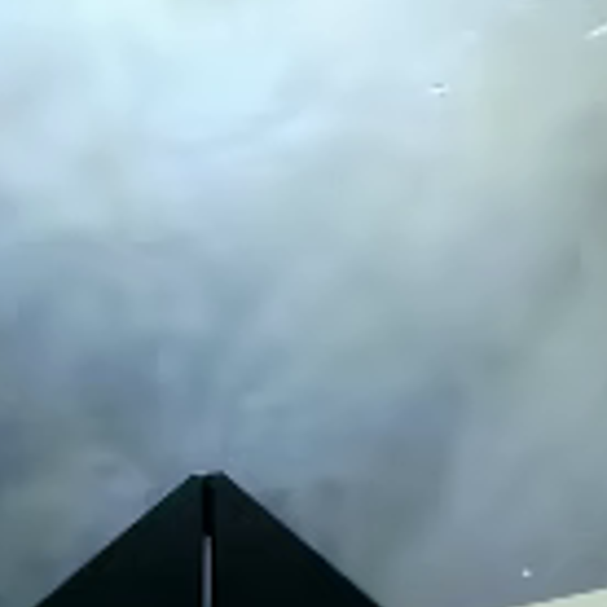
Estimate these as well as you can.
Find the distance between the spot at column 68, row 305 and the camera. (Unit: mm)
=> 366 mm.
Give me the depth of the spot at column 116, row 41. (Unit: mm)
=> 364 mm.
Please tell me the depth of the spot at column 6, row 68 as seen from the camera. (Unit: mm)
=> 359 mm.
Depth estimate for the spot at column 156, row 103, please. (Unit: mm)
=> 366 mm.
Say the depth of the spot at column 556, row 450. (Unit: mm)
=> 388 mm.
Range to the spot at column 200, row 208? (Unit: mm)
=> 369 mm.
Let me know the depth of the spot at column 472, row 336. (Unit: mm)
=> 382 mm.
